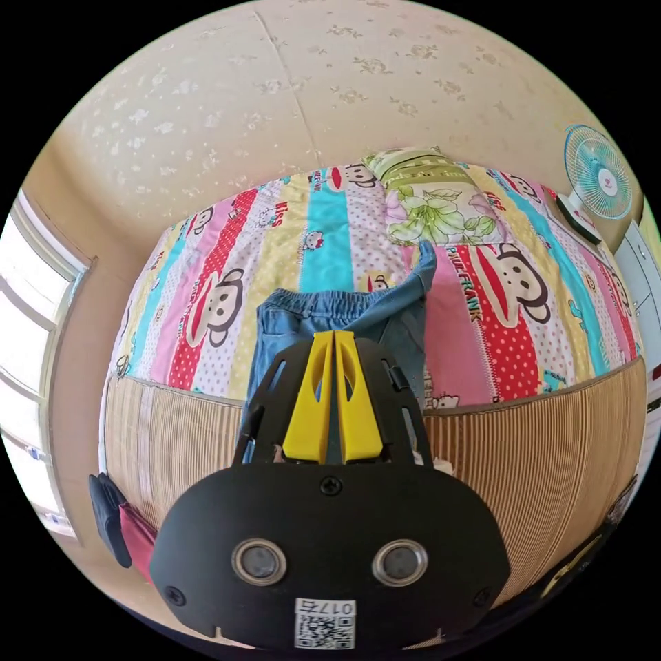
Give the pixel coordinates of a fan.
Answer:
(599, 172)

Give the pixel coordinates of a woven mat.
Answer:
[537, 468]

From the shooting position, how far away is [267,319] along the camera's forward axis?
35.5 centimetres

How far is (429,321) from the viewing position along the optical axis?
0.315 metres

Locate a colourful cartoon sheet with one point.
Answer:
(221, 275)

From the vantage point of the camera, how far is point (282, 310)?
1.154 ft

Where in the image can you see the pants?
[385, 317]

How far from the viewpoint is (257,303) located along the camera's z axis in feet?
1.337

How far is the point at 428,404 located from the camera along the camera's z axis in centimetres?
26.6

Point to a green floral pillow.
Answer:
(434,200)

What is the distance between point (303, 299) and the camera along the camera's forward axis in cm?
37.6

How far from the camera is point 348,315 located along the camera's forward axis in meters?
0.338

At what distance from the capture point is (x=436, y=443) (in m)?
0.240

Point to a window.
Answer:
(27, 344)
